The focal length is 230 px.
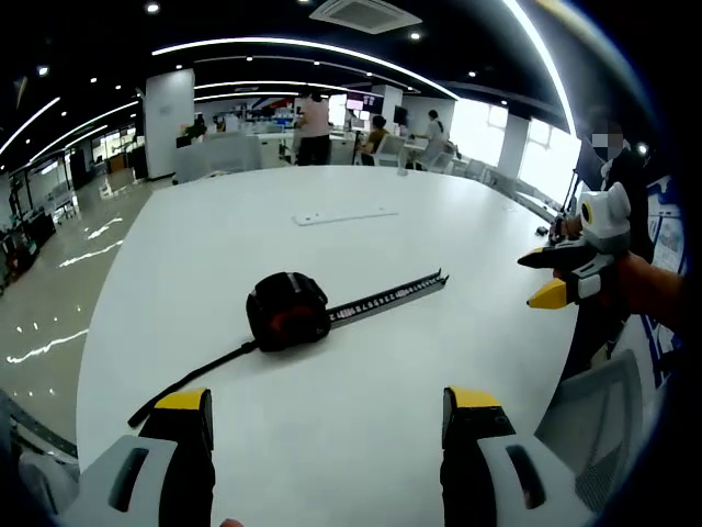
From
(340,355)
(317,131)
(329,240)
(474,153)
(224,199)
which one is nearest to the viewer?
(340,355)

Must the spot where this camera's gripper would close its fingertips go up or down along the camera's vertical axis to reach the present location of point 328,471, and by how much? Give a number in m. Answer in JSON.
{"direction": "down", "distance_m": 0.113}

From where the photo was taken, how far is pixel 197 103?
401.9cm

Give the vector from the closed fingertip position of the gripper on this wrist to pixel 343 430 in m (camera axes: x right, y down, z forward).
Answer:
(0.003, 0.087, 0.073)

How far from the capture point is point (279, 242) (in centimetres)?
43.7

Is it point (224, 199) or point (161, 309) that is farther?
point (224, 199)

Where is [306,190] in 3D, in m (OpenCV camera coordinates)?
(-0.097, -0.283, 0.706)

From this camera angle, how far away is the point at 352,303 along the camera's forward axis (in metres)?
0.31

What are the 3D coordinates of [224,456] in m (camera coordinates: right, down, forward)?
(-0.104, 0.163, 0.148)

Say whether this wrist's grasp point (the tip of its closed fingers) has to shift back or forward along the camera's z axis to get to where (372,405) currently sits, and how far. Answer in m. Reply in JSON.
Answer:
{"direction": "forward", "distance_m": 0.096}

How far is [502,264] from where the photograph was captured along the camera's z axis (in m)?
0.49

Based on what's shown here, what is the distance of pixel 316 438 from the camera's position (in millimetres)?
179

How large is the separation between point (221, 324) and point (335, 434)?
0.628 ft

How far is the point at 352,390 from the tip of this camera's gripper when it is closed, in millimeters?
125

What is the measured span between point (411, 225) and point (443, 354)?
1.277ft

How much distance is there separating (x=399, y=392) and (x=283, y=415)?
125 millimetres

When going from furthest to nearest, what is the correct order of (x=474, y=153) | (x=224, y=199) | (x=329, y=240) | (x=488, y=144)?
(x=474, y=153), (x=488, y=144), (x=224, y=199), (x=329, y=240)

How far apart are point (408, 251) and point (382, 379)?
29.6 cm

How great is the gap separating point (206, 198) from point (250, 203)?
179 mm

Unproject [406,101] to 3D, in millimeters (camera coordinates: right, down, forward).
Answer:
(2321, -5901, 5820)

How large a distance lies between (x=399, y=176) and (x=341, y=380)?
110.8 centimetres

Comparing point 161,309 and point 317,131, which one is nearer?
point 161,309

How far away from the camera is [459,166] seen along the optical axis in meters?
4.37

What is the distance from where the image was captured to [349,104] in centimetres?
314.8

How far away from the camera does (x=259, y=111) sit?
15.086 feet

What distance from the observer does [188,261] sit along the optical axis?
1.183ft

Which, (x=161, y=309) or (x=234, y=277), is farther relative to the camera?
(x=234, y=277)
